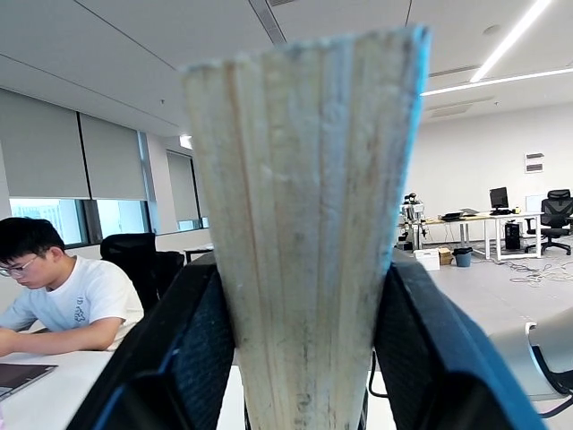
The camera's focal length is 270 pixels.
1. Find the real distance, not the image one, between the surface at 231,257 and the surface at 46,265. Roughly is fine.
Close to 133 cm.
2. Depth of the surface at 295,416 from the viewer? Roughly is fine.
The depth is 9 cm.
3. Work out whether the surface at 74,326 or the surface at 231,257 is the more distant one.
The more distant is the surface at 74,326.
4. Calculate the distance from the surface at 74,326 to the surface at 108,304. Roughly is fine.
The distance is about 19 cm.
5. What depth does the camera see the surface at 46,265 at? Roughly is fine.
It's about 102 cm away.
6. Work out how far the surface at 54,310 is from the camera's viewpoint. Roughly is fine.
Somewhere near 108 cm.
